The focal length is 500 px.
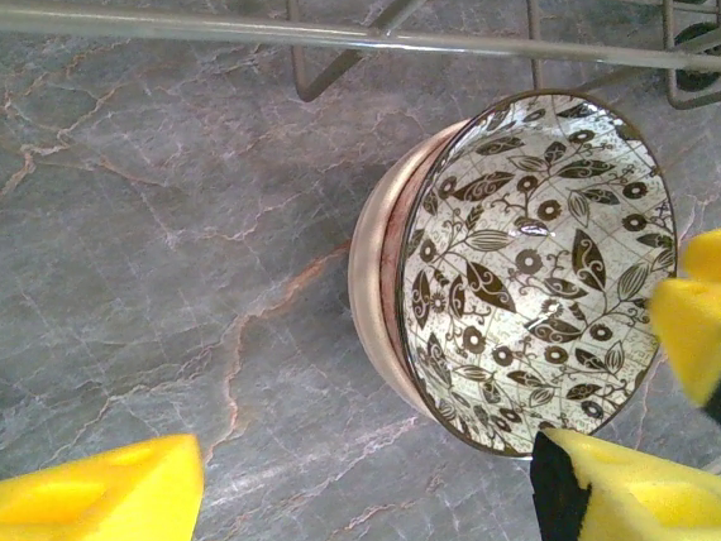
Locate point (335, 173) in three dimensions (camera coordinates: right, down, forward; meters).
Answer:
(-0.011, -0.041, 0.213)

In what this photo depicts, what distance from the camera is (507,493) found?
0.250 metres

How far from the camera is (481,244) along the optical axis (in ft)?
0.666

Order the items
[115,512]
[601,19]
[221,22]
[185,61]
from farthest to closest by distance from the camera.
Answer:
[601,19] > [185,61] > [221,22] > [115,512]

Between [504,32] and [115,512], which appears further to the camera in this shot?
[504,32]

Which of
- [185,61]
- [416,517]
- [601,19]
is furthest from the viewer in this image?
[601,19]

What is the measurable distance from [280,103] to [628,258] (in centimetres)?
15.1

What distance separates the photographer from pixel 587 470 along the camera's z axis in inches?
2.87

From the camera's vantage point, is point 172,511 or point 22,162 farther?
point 22,162

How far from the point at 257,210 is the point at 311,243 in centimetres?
2.6

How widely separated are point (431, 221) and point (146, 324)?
4.44 inches

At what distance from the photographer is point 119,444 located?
17.9 cm

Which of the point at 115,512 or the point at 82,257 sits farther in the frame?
the point at 82,257

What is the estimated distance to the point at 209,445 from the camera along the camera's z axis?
0.192m

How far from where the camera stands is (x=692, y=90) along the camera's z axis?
308 mm

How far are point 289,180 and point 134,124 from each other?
61 millimetres

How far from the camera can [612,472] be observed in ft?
0.238

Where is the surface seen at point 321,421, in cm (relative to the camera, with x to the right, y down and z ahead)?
(-1.6, 6.4, 21.0)

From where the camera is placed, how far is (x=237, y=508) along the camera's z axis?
0.642 feet

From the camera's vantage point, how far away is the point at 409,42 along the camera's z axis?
120 millimetres

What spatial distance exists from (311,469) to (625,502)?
0.163 metres

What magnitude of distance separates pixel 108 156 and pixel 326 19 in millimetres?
107

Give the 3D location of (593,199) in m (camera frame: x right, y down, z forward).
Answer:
(0.090, -0.028, 0.191)
